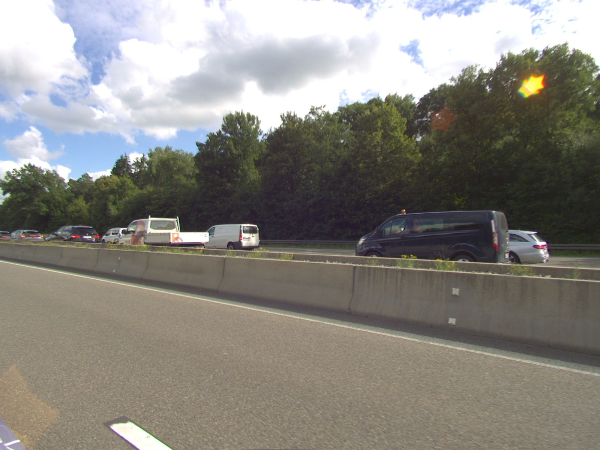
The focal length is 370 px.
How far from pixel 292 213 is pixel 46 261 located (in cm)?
2935

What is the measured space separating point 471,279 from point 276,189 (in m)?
43.0

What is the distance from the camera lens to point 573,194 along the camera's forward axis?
26.3 metres

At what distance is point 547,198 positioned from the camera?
29.5 metres

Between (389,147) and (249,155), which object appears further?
(249,155)

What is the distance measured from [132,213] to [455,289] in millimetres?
67258

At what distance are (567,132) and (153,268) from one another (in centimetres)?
2986

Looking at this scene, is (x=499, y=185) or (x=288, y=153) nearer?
(x=499, y=185)

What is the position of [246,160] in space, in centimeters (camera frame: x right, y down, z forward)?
(-781, -914, 5408)

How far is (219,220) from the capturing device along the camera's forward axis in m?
51.7

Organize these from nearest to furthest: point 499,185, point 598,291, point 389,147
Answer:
point 598,291 < point 499,185 < point 389,147

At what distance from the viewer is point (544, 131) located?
27915 millimetres

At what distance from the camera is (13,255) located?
1948 cm

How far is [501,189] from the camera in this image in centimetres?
3423

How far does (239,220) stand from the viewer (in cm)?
4922

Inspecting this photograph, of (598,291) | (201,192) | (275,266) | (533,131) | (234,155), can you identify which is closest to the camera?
(598,291)

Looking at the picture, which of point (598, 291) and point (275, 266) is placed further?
point (275, 266)

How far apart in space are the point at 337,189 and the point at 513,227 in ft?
105

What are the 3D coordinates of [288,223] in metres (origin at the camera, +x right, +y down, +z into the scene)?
(-1.48, -0.19, 44.59)

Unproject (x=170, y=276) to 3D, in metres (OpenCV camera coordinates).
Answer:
(-3.51, 1.37, 9.94)

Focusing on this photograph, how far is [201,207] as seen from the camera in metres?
53.5

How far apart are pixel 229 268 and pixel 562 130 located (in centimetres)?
3115

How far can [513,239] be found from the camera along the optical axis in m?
10.9
